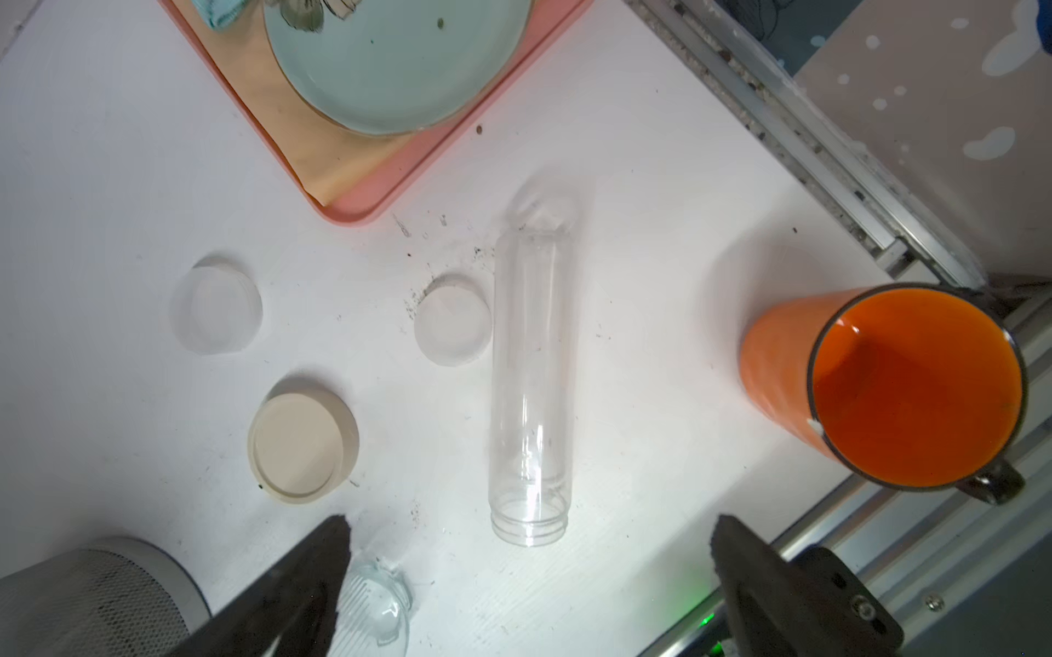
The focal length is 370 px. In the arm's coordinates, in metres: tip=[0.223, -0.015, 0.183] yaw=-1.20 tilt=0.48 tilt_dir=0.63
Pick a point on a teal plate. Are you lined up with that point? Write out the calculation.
Teal plate: pixel (389, 71)
Going straight down, the gripper lands at: (562, 401)
Gap right in the picture ≈ -0.126 m
Gap up in the picture ≈ 0.221 m
Picture right, in the arm's axes = (cos(yaw), sin(yaw)) = (cos(-1.20), sin(-1.20)) = (0.362, -0.932)
Picture up, in the arm's axes = (-sin(yaw), cos(yaw)) = (0.932, 0.362)
Move = gap right * picture right + gap up * picture up = -0.126 * (0.362, -0.932) + 0.221 * (0.932, 0.362) = (0.160, 0.197) m
Target = tip + move = (0.223, -0.015) + (0.160, 0.197) = (0.383, 0.182) m
Distance to move = sqrt(0.160^2 + 0.197^2) = 0.254 m
Lined up (within 0.02 m)? 0.254 >= 0.02, so no
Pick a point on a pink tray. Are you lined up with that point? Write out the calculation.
Pink tray: pixel (370, 197)
Going straight down, the gripper lands at: (562, 401)
Gap right in the picture ≈ -0.146 m
Gap up in the picture ≈ 0.140 m
Picture right, in the arm's axes = (cos(yaw), sin(yaw)) = (cos(-1.20), sin(-1.20)) = (0.362, -0.932)
Picture up, in the arm's axes = (-sin(yaw), cos(yaw)) = (0.932, 0.362)
Move = gap right * picture right + gap up * picture up = -0.146 * (0.362, -0.932) + 0.140 * (0.932, 0.362) = (0.078, 0.187) m
Target = tip + move = (0.223, -0.015) + (0.078, 0.187) = (0.301, 0.172) m
Distance to move = sqrt(0.078^2 + 0.187^2) = 0.203 m
Lined up (within 0.02 m)? 0.203 >= 0.02, so no
